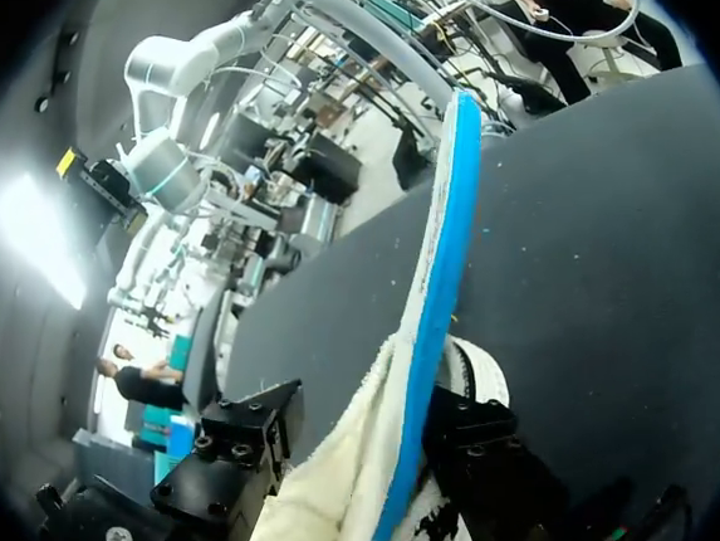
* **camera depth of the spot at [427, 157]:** 103 centimeters
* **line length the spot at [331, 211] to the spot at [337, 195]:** 17 centimeters
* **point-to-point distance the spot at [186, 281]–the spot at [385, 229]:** 420 centimeters
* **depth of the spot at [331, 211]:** 216 centimeters
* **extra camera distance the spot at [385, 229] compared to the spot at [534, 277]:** 15 centimeters
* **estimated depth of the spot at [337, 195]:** 222 centimeters
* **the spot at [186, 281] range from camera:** 349 centimeters
